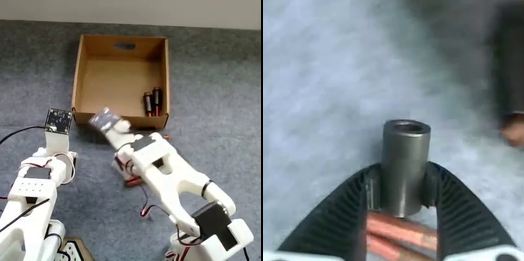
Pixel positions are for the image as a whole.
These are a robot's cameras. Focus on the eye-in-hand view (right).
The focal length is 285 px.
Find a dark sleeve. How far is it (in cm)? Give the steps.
Location: (405, 157)
Edges: (400, 217), (407, 119)
Size in pixels = sqrt((407 - 400)^2 + (217 - 119)^2) = 98 px
Actual size ≈ 3.9 cm
Depth = focal length * actual size / size in pixels = 285 * 3.9 / 98 = 11.3 cm
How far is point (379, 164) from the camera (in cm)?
12.9
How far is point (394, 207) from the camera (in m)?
0.11
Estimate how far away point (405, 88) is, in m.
0.13
